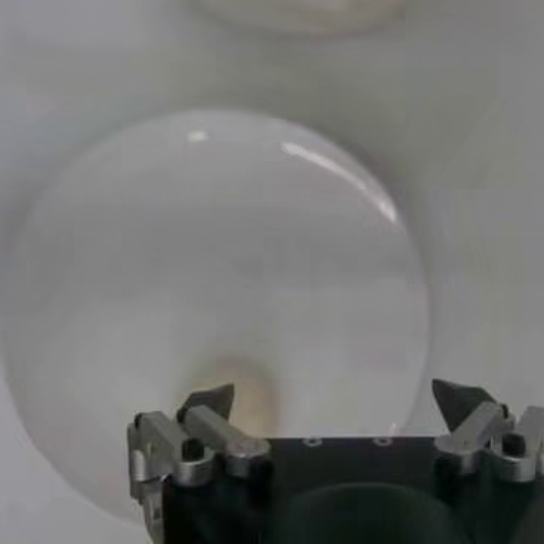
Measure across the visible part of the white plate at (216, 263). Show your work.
Real size ≈ 30.6 cm
Opposite edges: (8, 361), (406, 234)
Size in pixels = √((406 - 8)² + (361 - 234)²) = 418 px
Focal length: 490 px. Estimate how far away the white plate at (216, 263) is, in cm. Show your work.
Distance from the camera = focal length · real size / size in pixels = 490 · 30.6 / 418 = 35.9 cm
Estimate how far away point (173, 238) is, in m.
0.366
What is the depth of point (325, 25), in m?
0.392
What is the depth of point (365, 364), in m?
0.394
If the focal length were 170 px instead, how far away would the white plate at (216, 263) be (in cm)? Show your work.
Distance from the camera = focal length · real size / size in pixels = 170 · 30.6 / 418 = 12.4 cm
